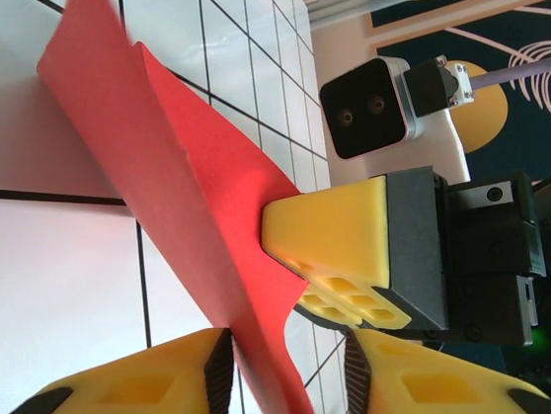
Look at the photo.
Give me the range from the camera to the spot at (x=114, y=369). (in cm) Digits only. 7.1
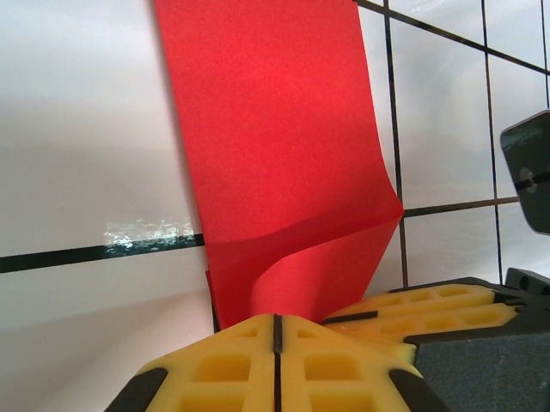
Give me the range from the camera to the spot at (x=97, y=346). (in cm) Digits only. 9.4
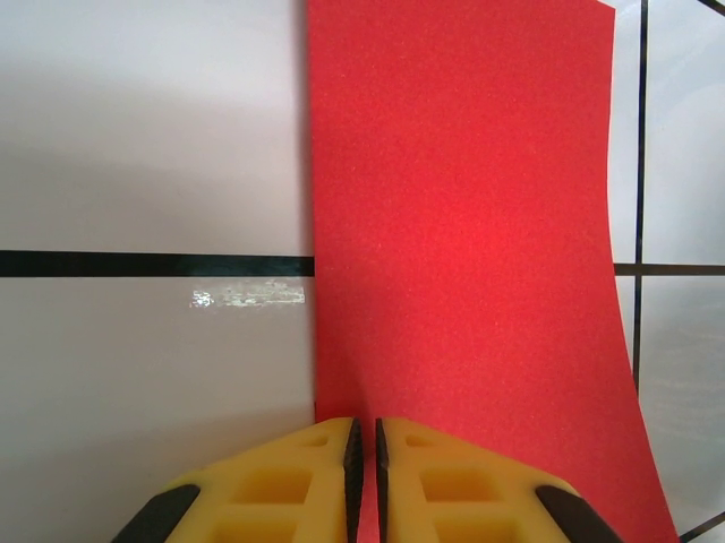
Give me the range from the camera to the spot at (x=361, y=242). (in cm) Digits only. 9.5
